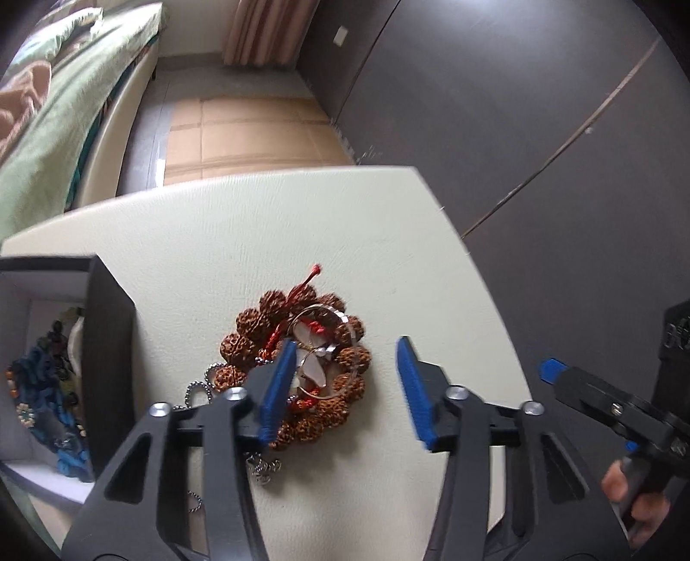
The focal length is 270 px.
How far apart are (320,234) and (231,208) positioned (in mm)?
71

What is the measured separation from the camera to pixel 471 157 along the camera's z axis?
0.55 m

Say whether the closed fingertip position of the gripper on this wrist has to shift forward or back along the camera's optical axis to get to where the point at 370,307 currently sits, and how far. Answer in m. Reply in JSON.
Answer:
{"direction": "forward", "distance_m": 0.056}

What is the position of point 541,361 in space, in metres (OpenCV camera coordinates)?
(0.460, 0.199, 0.474)

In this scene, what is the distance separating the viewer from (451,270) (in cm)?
23.1

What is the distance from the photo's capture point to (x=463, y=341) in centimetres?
20.3

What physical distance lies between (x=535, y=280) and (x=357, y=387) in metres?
0.53

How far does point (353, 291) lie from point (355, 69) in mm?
1056

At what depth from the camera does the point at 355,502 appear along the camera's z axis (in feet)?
0.40

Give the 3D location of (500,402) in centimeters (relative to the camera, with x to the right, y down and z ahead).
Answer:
(13.9, 11.3, 18.8)

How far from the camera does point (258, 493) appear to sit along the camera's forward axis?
0.350 ft

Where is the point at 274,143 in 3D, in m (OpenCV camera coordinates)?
(-0.262, -0.494, 0.873)

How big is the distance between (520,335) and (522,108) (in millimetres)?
524

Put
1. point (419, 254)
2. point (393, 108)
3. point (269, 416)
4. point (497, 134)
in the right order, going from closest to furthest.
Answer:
point (269, 416) < point (419, 254) < point (497, 134) < point (393, 108)

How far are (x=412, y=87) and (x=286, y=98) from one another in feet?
2.31

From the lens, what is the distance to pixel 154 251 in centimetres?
14.3

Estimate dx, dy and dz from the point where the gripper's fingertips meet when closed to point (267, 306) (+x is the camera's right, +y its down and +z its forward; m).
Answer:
(-0.042, -0.019, 0.009)

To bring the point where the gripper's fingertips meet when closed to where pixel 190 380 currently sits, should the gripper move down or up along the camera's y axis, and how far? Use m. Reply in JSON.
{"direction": "down", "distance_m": 0.024}

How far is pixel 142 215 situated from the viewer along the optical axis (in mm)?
149

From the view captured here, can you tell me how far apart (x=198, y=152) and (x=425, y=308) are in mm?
897

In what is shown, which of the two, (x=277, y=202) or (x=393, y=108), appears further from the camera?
(x=393, y=108)

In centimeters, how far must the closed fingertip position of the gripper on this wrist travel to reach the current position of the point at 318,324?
2.6

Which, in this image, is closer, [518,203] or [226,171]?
[518,203]

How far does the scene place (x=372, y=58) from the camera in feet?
2.38

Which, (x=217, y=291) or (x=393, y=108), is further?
(x=393, y=108)

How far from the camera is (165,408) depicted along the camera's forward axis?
6.3cm

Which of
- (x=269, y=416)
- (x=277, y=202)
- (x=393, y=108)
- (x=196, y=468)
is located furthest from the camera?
(x=393, y=108)
